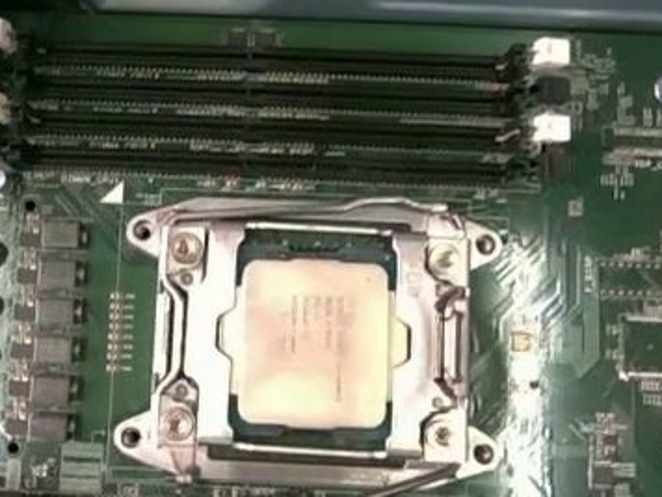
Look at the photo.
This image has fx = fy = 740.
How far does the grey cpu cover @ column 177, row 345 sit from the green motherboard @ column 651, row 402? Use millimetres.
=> 129 mm
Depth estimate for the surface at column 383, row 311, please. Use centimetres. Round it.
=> 20 cm
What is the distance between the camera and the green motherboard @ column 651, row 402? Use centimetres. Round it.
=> 21 cm
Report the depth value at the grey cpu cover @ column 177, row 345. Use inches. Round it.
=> 8 in
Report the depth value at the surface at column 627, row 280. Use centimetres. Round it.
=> 21 cm
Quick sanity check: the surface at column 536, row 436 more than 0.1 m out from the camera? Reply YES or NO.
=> YES
